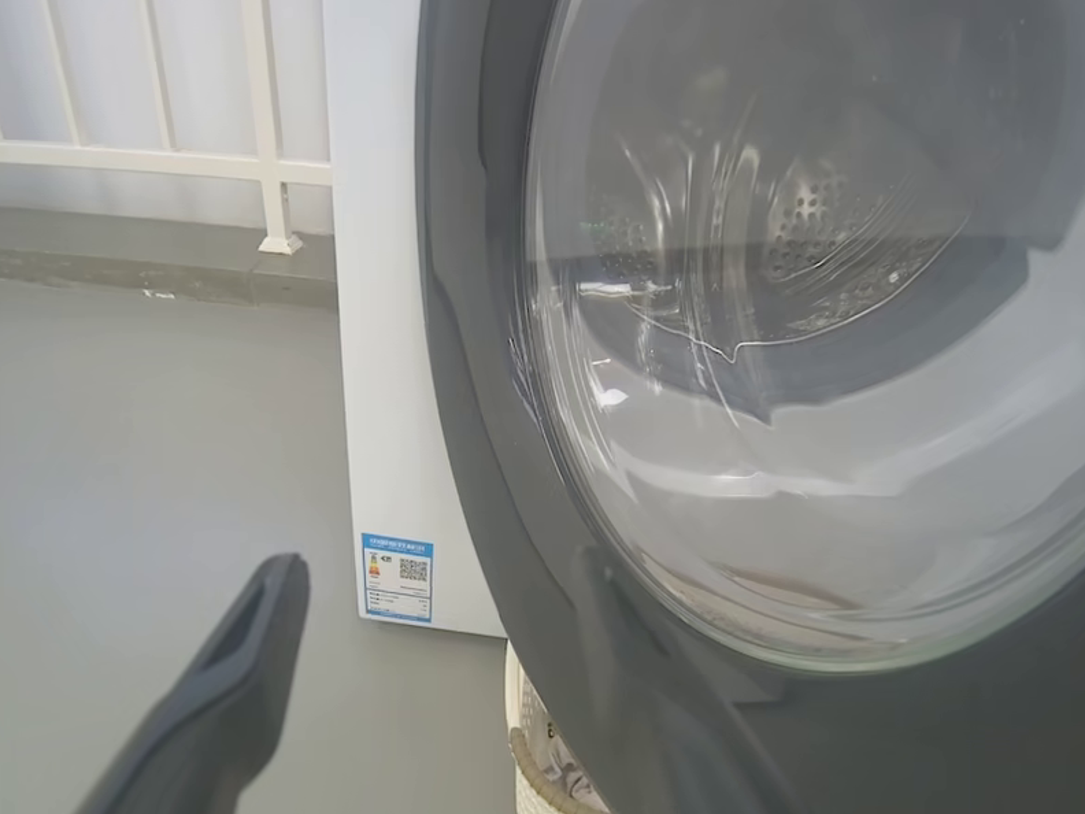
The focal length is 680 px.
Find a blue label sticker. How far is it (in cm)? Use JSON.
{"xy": [399, 576], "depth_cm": 61.6}
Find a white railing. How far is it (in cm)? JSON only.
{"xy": [34, 150], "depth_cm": 124.9}
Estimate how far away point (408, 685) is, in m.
0.62
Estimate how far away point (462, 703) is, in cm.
60.8
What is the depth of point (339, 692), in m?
0.61
